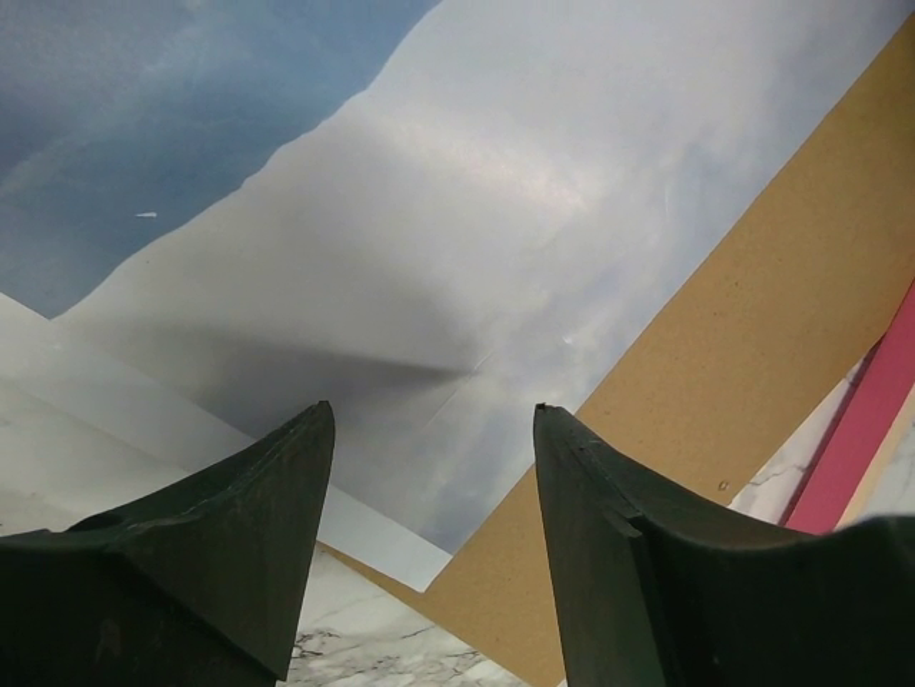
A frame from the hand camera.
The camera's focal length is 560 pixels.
Along the gripper's pointing direction, would the brown backing board near (808, 278) lie beyond a 0.13 m advance?
1. Yes 2. No
Answer: 2.
The gripper needs to line up with the brown backing board near (808, 278); what side-to-side move does that take?
1. right 0.144 m 2. left 0.144 m
Answer: 1.
